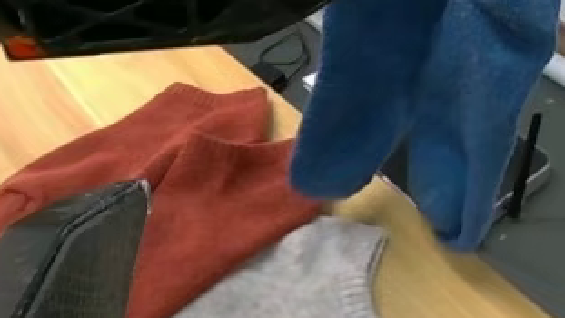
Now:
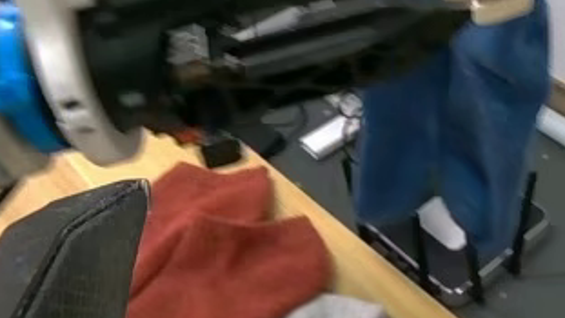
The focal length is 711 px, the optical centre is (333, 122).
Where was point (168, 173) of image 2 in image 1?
[162, 92]
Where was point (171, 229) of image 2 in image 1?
[166, 148]
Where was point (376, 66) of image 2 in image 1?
moved
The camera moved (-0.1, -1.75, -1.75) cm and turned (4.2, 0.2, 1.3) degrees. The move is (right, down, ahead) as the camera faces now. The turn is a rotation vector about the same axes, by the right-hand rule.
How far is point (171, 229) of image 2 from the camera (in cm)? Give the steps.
Match in image 1: (166, 148)
Lens distortion: small
With the camera's turn undone = (166, 148) rotated by (-4.2, -0.2, -1.3) degrees = (164, 204)
Parallax in y = 204 - 229 = -25 px
Pixels from centre = 204 - 122 = 82 px
Depth = (focal length * move down - pixels from centre * move ahead) / parallax = (711 * (-1.75) - 82 * (-1.75)) / (-25) = (-1244.25 - (-143.5)) / (-25) = -1100.75 / (-25) = 44.0 cm
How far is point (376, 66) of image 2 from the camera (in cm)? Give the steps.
Match in image 1: it moved, so can't triangulate
Depth by eye ≈ 21.4 cm
